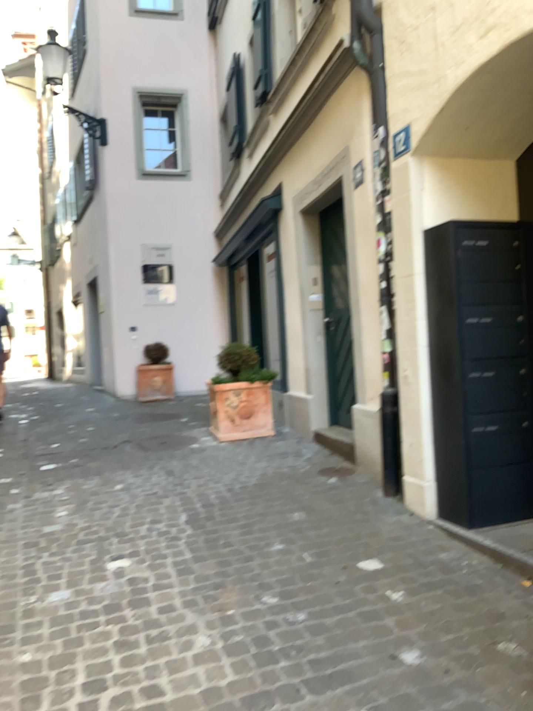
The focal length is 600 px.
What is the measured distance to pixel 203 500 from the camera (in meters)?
3.96

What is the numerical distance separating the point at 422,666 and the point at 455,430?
1.51 m

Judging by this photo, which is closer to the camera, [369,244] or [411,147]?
[411,147]

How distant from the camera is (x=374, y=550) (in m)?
3.12

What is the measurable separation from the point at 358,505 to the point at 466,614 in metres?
1.33

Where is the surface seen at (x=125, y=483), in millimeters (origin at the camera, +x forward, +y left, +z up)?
(4395, 1053, -958)

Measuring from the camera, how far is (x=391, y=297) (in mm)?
3803

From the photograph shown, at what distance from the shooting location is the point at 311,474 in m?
4.41

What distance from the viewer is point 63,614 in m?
2.59

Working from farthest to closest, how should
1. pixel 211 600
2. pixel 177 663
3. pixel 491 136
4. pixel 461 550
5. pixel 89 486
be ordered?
pixel 89 486
pixel 491 136
pixel 461 550
pixel 211 600
pixel 177 663

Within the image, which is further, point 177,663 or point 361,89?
point 361,89

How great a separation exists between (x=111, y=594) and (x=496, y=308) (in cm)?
247

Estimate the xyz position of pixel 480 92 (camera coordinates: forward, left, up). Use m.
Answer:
(3.04, -1.09, 1.34)

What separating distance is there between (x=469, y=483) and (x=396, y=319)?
1087mm

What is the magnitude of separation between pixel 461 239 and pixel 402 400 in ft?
3.41

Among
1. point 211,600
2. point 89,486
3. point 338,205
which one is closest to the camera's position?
point 211,600

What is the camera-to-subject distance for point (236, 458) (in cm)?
492

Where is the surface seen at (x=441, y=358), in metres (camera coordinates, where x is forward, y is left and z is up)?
(3.44, -1.01, -0.03)

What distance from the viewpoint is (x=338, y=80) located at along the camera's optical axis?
4438 mm

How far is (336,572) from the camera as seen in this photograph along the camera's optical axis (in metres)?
2.88

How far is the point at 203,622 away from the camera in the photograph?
2.47m

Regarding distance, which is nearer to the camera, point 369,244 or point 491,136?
point 491,136

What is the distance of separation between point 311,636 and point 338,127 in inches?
140
